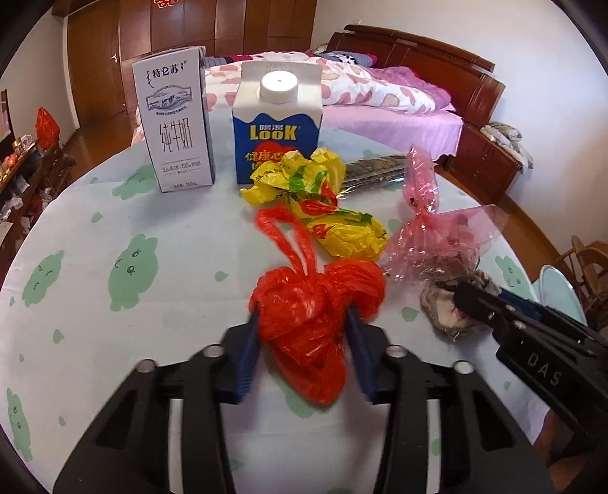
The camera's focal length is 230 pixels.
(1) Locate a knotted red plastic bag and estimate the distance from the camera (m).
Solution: column 315, row 304, 0.097 meters
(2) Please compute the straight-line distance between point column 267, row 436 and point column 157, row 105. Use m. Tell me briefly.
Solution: approx 0.230 meters
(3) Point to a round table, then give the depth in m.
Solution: column 114, row 228, 0.156 meters
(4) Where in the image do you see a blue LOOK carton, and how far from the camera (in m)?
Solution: column 277, row 125, 0.171 meters
